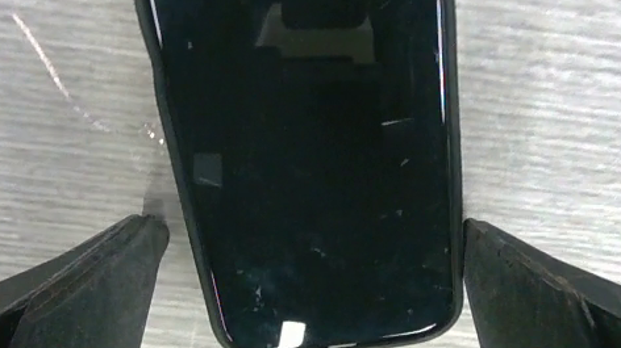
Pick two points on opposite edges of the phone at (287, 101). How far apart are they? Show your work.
Real size ≈ 7.7 cm
Endpoints: (159, 107), (455, 94)
Size in the image = √((455 - 159)² + (107 - 94)²) = 296 px
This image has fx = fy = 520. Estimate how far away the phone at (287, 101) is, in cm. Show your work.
Distance = focal length · real size / size in the image = 520 · 7.7 / 296 = 13.5 cm
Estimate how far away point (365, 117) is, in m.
0.135
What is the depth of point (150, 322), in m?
0.163
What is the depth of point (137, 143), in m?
0.144
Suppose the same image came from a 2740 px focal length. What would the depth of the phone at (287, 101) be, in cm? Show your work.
Distance = focal length · real size / size in the image = 2740 · 7.7 / 296 = 71.3 cm
